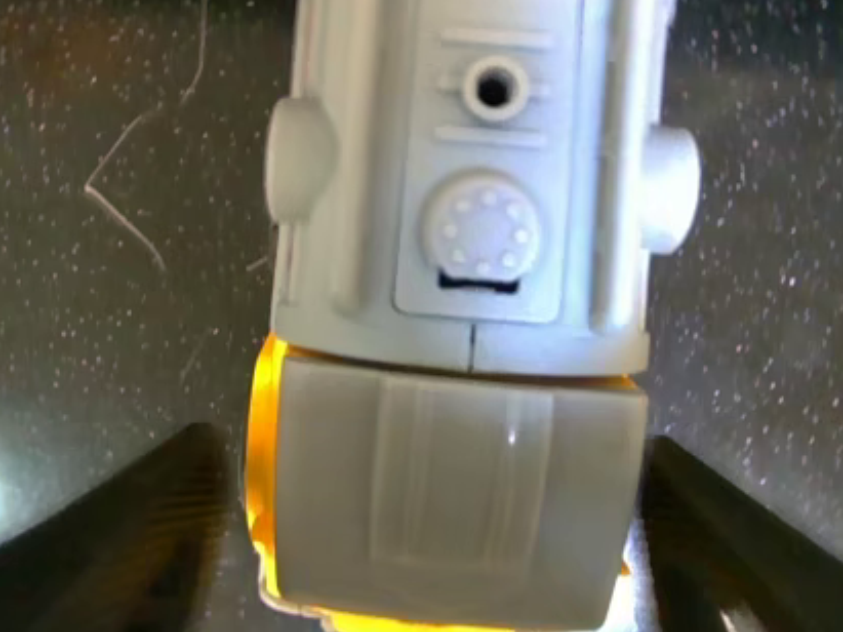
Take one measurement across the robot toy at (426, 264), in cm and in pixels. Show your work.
True size ≈ 4.1 cm
Endpoints: (278, 254), (644, 279)
Apparent size = sqrt((644 - 278)^2 + (279 - 254)^2) = 367 px
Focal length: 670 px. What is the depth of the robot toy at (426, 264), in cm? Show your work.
Distance = focal length * true size / apparent size = 670 * 4.1 / 367 = 7.5 cm
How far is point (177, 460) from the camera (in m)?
0.090
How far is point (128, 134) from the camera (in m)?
0.140
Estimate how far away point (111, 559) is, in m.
0.072
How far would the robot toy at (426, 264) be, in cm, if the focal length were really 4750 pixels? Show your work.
Distance = focal length * true size / apparent size = 4750 * 4.1 / 367 = 53.1 cm
